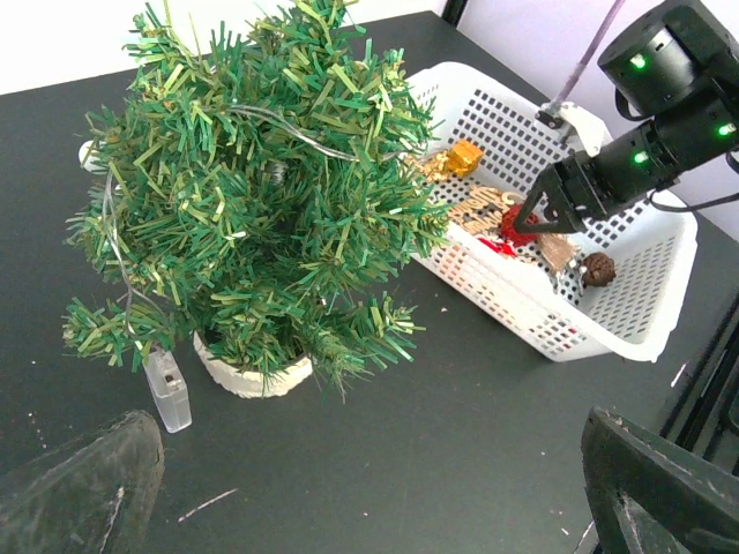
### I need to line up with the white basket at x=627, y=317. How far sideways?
Roughly 9.5 inches right.

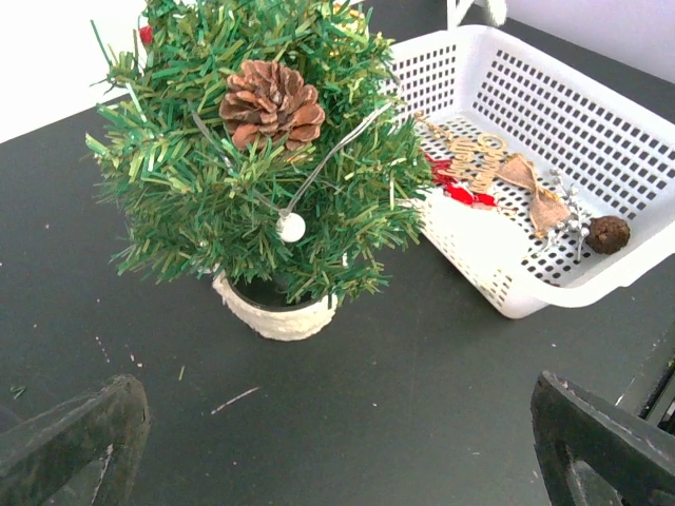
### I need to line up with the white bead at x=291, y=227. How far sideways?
Roughly 1.1 inches left.

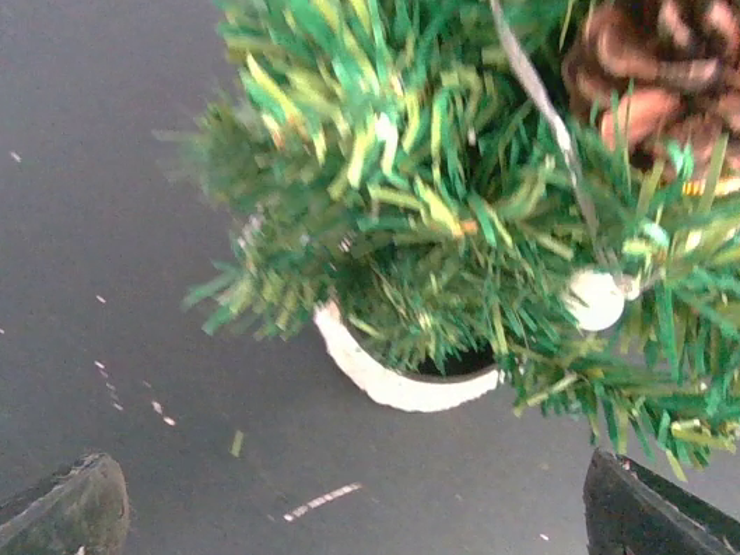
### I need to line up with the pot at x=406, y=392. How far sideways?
Roughly 0.9 inches right.

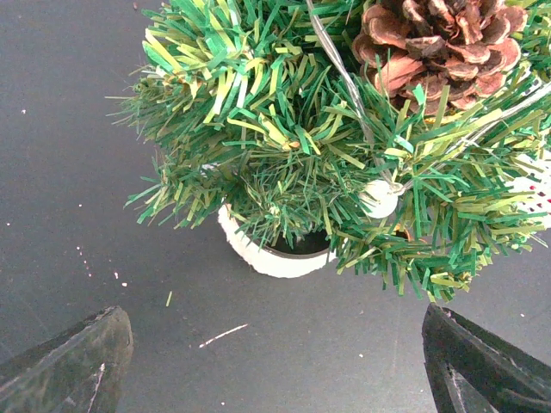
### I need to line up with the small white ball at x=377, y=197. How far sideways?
Roughly 1.5 inches right.

